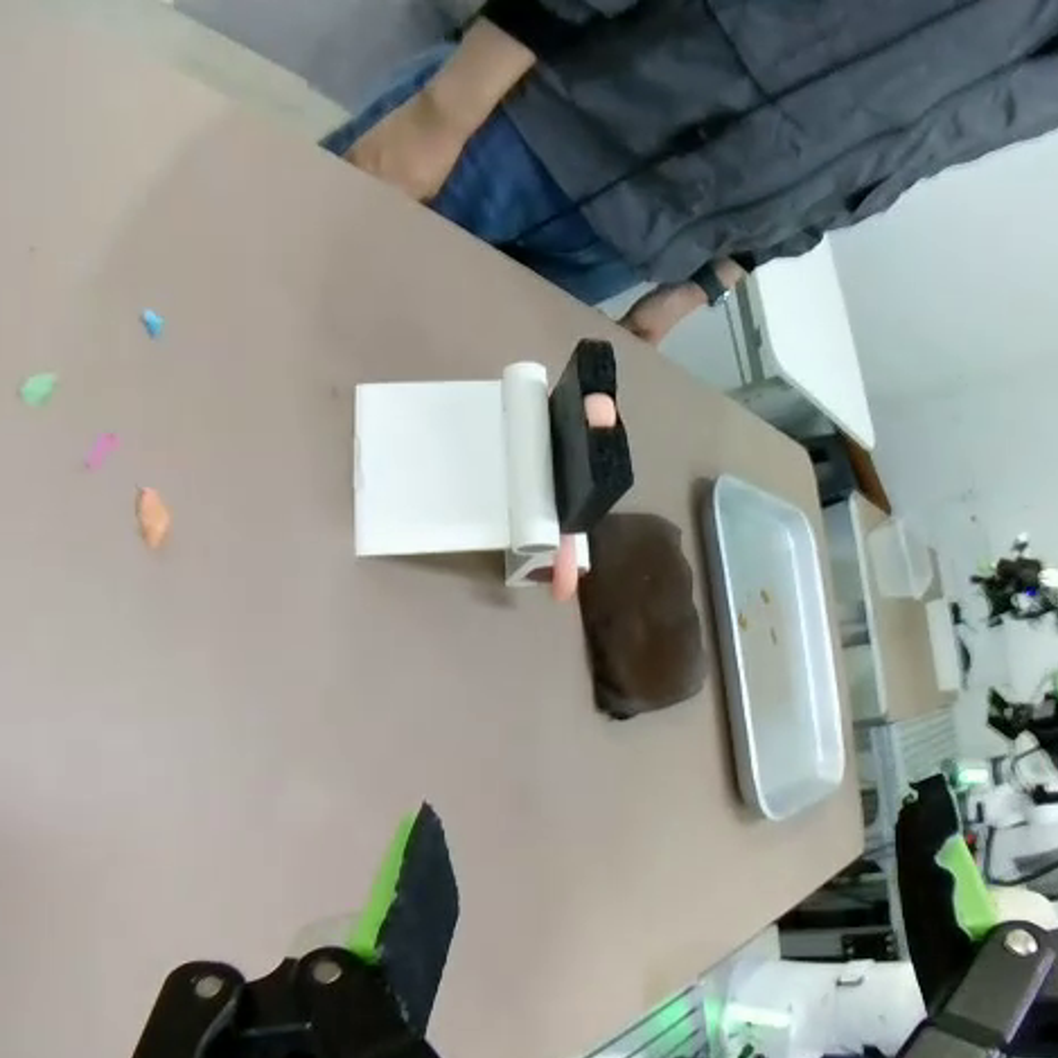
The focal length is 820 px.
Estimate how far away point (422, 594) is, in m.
0.473
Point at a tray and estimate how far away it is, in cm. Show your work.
Pixel: (774, 632)
Edges: (754, 488), (798, 810)
Apparent size = √((798 - 754)² + (810 - 488)²) = 325 px
Physical size ≈ 36.0 cm
Depth = focal length × physical size / apparent size = 820 × 36.0 / 325 = 90.8 cm
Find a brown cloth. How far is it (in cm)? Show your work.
Pixel: (639, 610)
Edges: (624, 515), (656, 709)
Apparent size = √((656 - 624)² + (709 - 515)²) = 197 px
Physical size ≈ 16.0 cm
Depth = focal length × physical size / apparent size = 820 × 16.0 / 197 = 66.6 cm
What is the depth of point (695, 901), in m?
0.666
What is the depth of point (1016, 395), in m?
3.535
